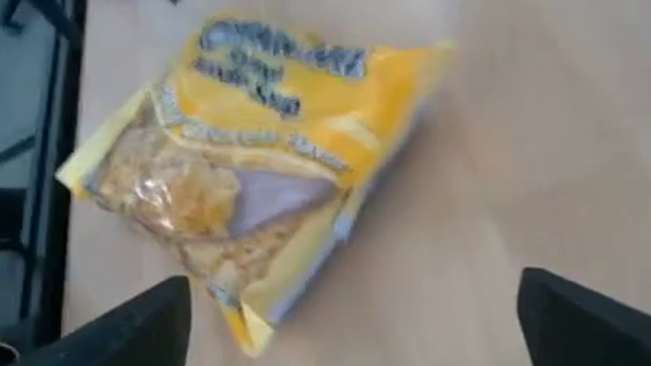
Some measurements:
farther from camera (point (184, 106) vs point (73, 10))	point (73, 10)
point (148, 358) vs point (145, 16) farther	point (145, 16)
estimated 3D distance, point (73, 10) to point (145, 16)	0.084 m
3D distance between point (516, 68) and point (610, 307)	0.128 m
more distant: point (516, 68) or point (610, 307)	point (516, 68)
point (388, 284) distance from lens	0.173 m
